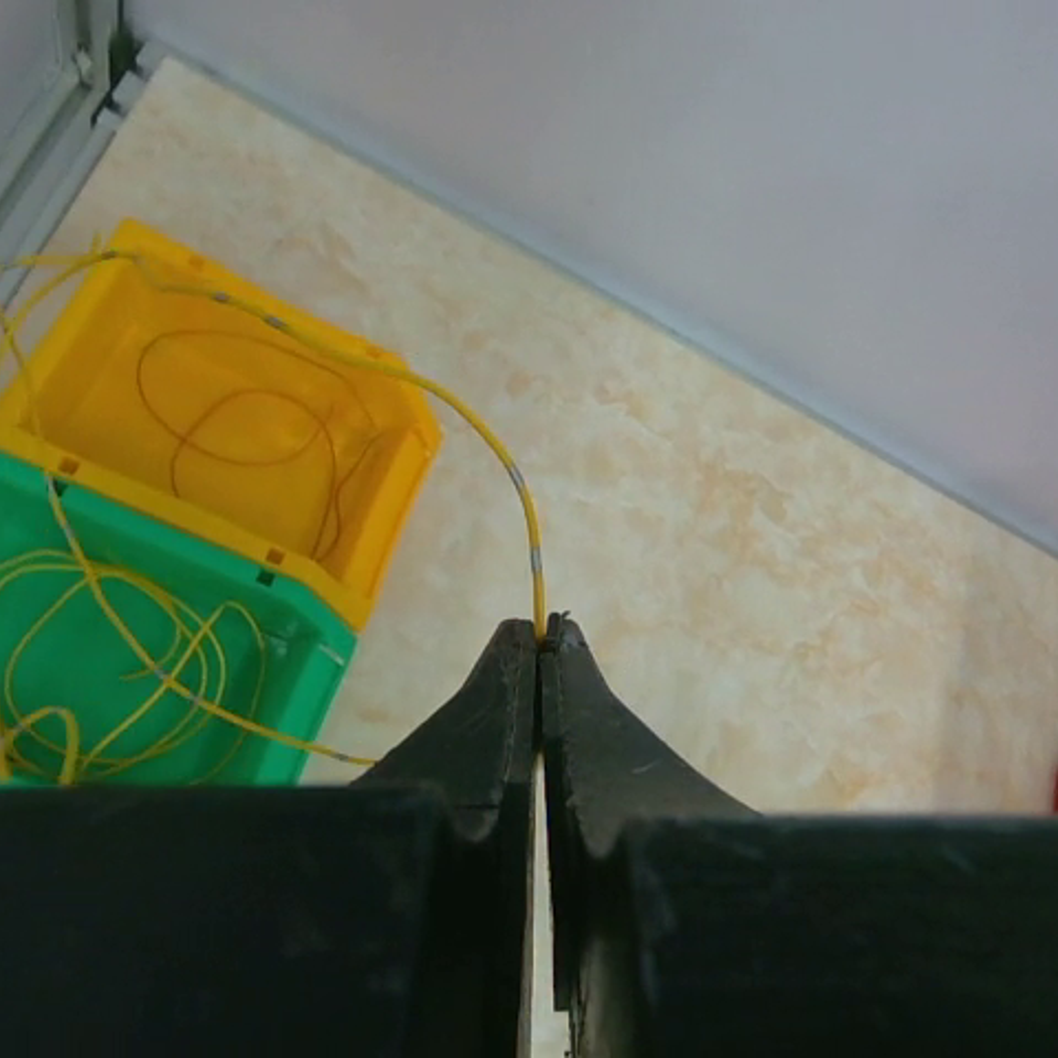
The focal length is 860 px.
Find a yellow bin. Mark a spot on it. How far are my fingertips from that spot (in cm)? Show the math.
Where the fingertips would meet: pixel (541, 641), depth ≈ 14.9 cm
Yellow bin: pixel (208, 419), depth ≈ 44.8 cm
Ahead = object depth − fingertip depth = 44.8 − 14.9 = 29.9 cm
Right of the fingertips ≈ -17.2 cm
Down from the fingertips ≈ -7.7 cm
Straight-line distance = √(ahead² + right² + down²) = √(29.9² + (-17.2)² + (-7.7)²) = 35.3 cm
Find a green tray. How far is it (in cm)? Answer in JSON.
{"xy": [76, 666], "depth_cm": 39.4}
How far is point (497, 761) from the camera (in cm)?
8.6
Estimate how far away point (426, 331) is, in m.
0.520
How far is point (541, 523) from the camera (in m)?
0.522
